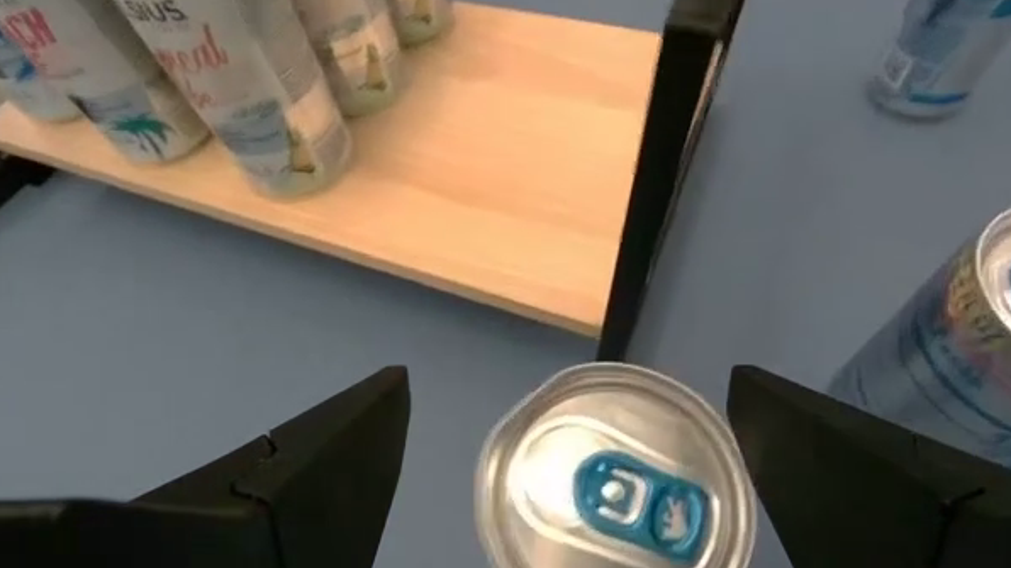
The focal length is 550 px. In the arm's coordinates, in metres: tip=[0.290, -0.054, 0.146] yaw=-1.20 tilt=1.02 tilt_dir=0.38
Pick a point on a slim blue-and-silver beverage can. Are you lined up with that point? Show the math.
Slim blue-and-silver beverage can: at (614, 482)
Going straight down, the gripper lands at: (565, 435)
Offset right in the picture ≈ 0.010 m
Offset up in the picture ≈ -0.010 m
Picture right, in the arm's axes = (cos(yaw), sin(yaw)) = (cos(-1.20), sin(-1.20)) = (0.362, -0.932)
Picture up, in the arm's axes = (-sin(yaw), cos(yaw)) = (0.932, 0.362)
Move = offset right × picture right + offset up × picture up = 0.010 × (0.362, -0.932) + (-0.010) × (0.932, 0.362) = (-0.006, -0.013) m
Goal = tip + move = (0.290, -0.054) + (-0.006, -0.013) = (0.284, -0.067) m
Distance to move = √((-0.006)² + (-0.013)²) = 0.014 m
Lined up (within 0.02 m)? 0.014 < 0.02, so yes
